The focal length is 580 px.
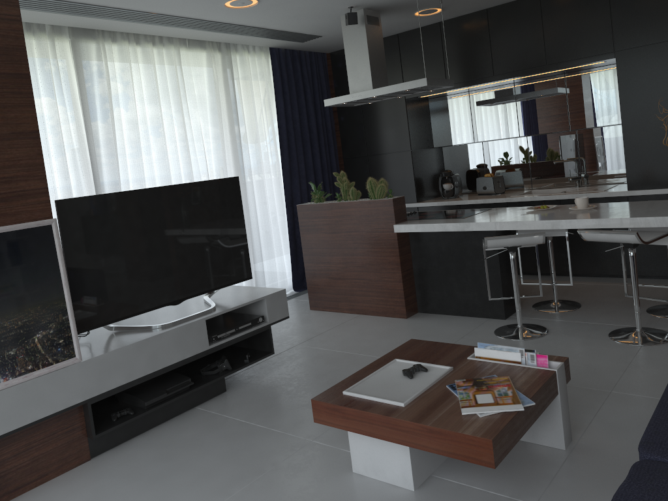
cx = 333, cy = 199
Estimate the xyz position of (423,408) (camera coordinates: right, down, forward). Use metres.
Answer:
(0.34, 0.79, 2.18)

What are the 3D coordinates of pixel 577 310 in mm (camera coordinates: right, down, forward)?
(1791, 822, 4236)

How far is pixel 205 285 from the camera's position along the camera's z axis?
11.9 ft

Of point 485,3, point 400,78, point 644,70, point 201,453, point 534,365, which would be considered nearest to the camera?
point 534,365

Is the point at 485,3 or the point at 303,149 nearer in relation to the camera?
the point at 485,3

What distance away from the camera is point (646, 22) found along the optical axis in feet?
15.1

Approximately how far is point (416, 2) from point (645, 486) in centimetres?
409

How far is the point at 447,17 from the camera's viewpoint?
18.4 feet

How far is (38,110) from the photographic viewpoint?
4.21 m

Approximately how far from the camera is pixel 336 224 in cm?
491

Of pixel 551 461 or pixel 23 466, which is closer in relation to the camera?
pixel 551 461

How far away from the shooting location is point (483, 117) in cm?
606

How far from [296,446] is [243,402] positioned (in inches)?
27.3

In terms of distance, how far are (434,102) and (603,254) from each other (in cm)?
242

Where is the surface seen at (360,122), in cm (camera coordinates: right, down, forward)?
(30, -86, 648)

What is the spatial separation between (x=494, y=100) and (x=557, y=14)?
115cm

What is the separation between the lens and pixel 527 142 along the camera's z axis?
236 inches

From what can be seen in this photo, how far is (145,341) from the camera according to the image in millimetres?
3043

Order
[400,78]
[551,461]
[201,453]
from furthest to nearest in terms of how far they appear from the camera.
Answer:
[400,78]
[201,453]
[551,461]

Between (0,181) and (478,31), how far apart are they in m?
4.34

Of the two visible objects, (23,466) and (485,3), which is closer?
(23,466)

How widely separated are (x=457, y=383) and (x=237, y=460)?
1.10 m

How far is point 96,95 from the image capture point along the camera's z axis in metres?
4.57
